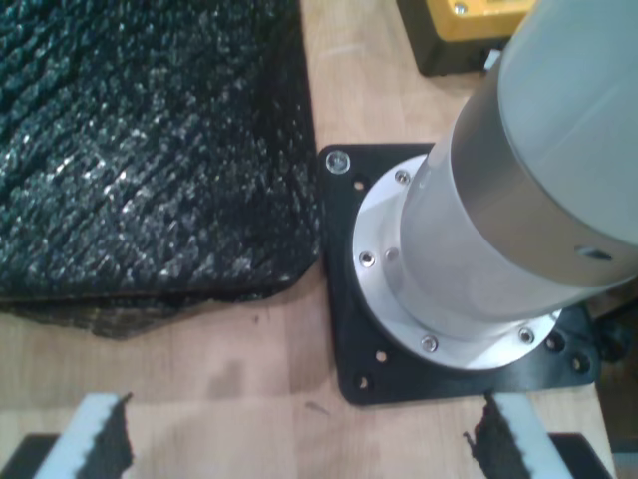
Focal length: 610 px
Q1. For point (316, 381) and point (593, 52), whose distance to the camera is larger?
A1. Point (316, 381).

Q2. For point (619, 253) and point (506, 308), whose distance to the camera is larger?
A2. Point (506, 308).

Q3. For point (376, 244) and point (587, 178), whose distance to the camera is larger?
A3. Point (376, 244).

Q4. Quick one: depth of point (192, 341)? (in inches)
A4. 12.2 inches.

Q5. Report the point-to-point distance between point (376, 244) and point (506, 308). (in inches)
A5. 4.2 inches.

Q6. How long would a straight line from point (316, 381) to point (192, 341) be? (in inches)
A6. 2.6 inches.

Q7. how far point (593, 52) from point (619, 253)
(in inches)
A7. 2.3 inches.

